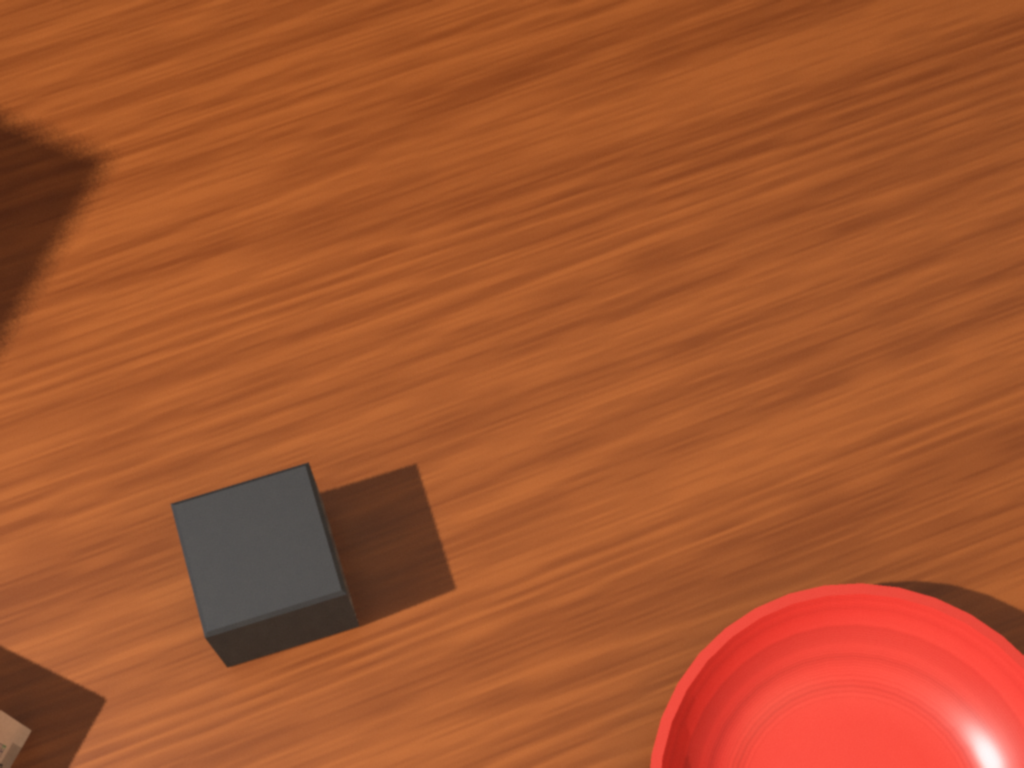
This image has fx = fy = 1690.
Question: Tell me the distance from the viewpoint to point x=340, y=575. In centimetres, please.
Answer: about 46.3cm

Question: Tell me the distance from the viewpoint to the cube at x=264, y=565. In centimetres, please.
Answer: about 46.3cm

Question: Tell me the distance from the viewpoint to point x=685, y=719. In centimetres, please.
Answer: about 46.7cm

